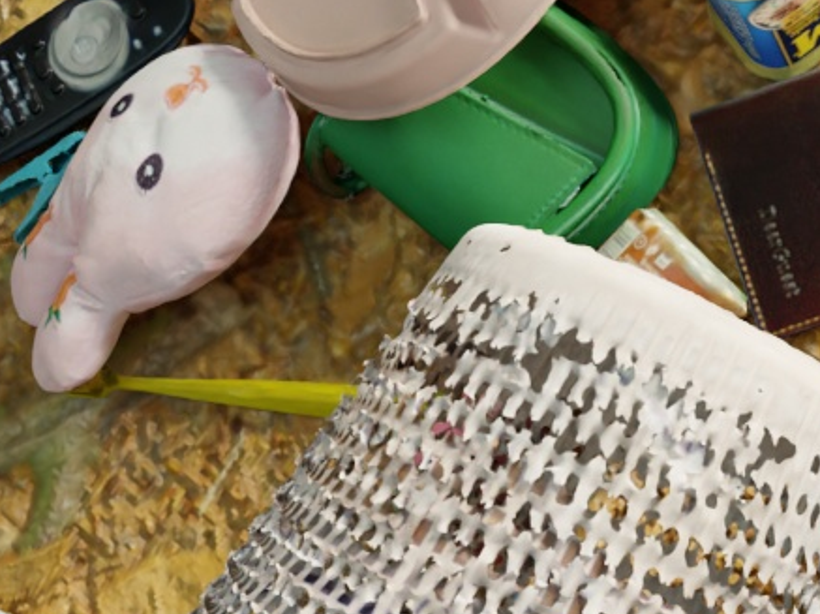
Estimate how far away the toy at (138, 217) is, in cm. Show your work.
Edges: (288, 95), (35, 381)
True span across the line of sight ≈ 15.6 cm
Apparent span = √((288 - 35)² + (381 - 95)²) = 382 px
Focal length ≈ 1720 px
Distance = focal length × true span / apparent span = 1720 × 15.6 / 382 = 70.2 cm
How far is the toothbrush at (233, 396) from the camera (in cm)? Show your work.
Edges: (75, 389), (341, 399)
True span across the line of sight ≈ 10.9 cm
Apparent span = √((341 - 75)² + (399 - 389)²) = 266 px
Distance = focal length × true span / apparent span = 1720 × 10.9 / 266 = 70.5 cm
